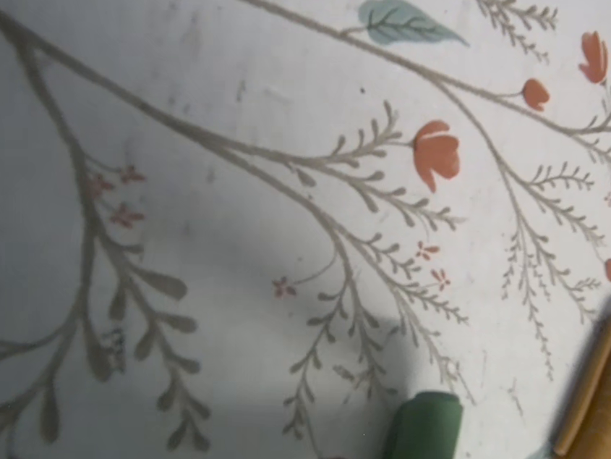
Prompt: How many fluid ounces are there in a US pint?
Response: There are 16 US fluid ounces in a US pint.

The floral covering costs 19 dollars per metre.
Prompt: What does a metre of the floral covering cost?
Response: 19 dollars

Prompt: What's the camera depth reading for the short green plastic cap @ (417, 449) (mm)? Number only.
Response: 97

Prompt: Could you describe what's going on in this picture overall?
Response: A pale surface decorated with brownish branches, small sprigs and orange-red flowers fills most of the view. A plain green object comes in from the bottom, and part of a golden-brown object shows at the lower right.

Prompt: How far do you reckon the short green plastic cap @ (417, 449) is from the surface at (386, 321) (mm)? Number only.
Response: 27

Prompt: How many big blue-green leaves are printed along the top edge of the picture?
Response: Just one

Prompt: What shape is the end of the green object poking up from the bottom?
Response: It is blunt, with a fairly flat top and rounded corners.

